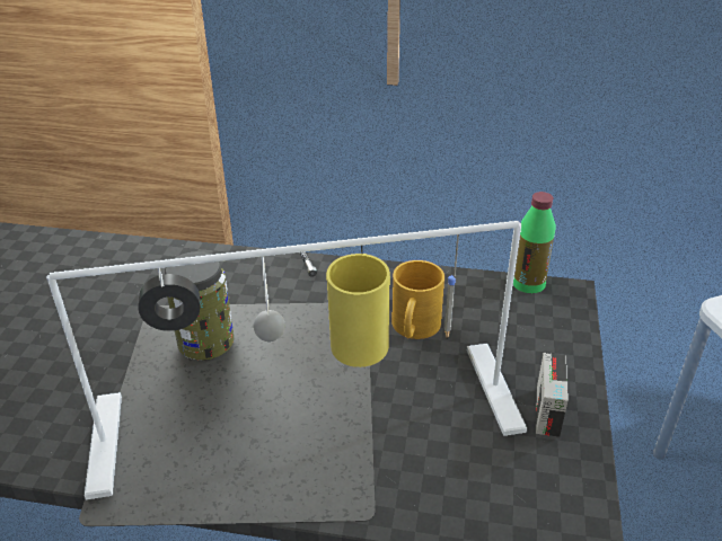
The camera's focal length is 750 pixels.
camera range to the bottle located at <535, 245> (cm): 113
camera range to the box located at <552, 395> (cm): 92
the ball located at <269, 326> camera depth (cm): 86
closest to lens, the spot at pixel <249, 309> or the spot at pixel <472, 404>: spot at pixel <472, 404>
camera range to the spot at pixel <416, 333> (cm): 109
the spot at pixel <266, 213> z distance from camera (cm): 267
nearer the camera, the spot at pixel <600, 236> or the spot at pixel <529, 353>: spot at pixel <529, 353>
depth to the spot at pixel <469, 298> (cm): 118
